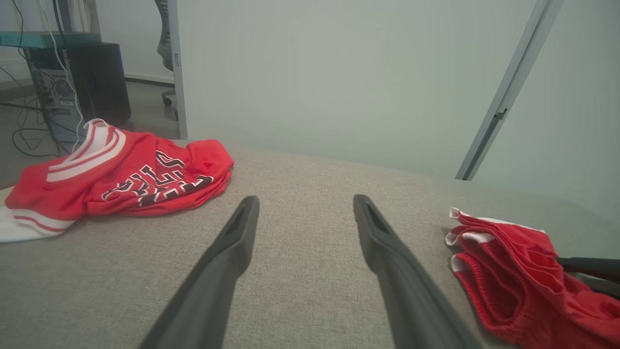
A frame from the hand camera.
**How far off is the folded garment at (509,271) from whoever took this picture? (in inches) Answer in JSON.**
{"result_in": 8.0}

**Which sits in front relative to the camera, the spot at pixel (95,77) or the pale partition wall at (339,72)? Answer in JSON.**
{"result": "pale partition wall at (339,72)"}

**How far away does the spot at pixel (127,259) sit from the point where this was shot? (in inches) Answer in JSON.**
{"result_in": 8.8}

**closer one? the spot at pixel (438,199) / the spot at pixel (259,67)
Answer in JSON.**
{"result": "spot at pixel (438,199)"}

**From the camera's point of view, is the spot at pixel (561,162) more than 13 inches away? Answer in JSON.**
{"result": true}

**Measure the straight-line distance from the folded garment at (509,271) to the pale partition wall at (339,72). (in inches) Answer in JSON.**
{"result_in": 25.0}

**Checking: how far is the spot at pixel (467,229) from my camera right now? (in inches) Answer in JSON.**
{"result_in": 10.4}

**Less than 20 inches from the camera: is that where the spot at pixel (359,18) is? Answer in JSON.**
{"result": false}

